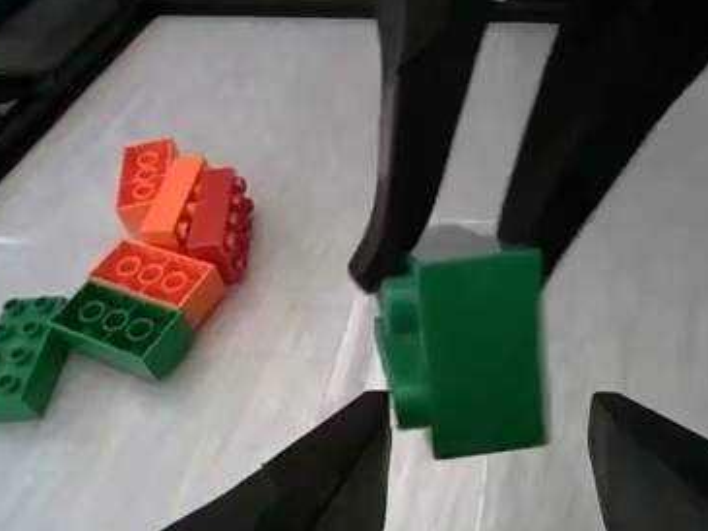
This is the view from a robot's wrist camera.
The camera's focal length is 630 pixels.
**Question:** After a horizontal flip of the image, would the green block at <6, 396> sit on the left side of the orange brick at <165, 278>?
**Answer:** no

**Question:** If the screen darkens row by row starting at the top, which of the green block at <6, 396> or the orange brick at <165, 278> goes dark first?
**Answer:** the orange brick

**Question:** Mirror the photo across its vertical centre line. From the green block at <6, 396>, which way is the orange brick at <165, 278> now, left or right?
**Answer:** left

